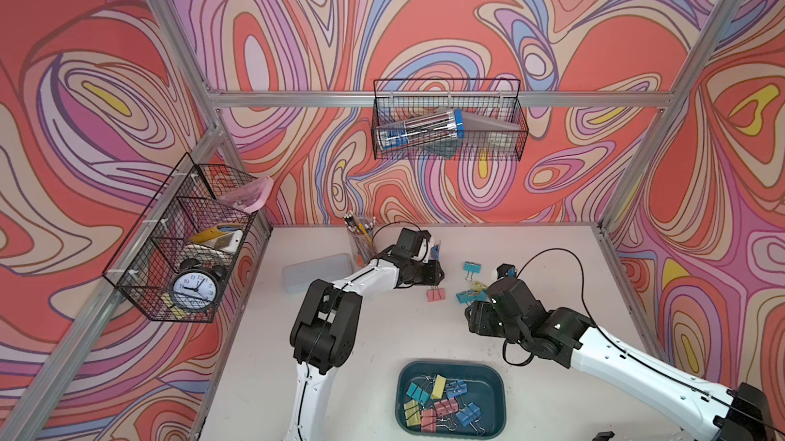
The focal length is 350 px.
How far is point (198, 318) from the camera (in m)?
0.697
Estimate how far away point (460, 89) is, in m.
0.923
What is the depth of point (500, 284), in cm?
62.1
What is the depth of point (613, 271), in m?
1.124
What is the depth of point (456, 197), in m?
1.186
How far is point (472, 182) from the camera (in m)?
1.143
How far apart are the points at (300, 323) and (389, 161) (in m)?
0.645
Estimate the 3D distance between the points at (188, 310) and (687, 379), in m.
0.811
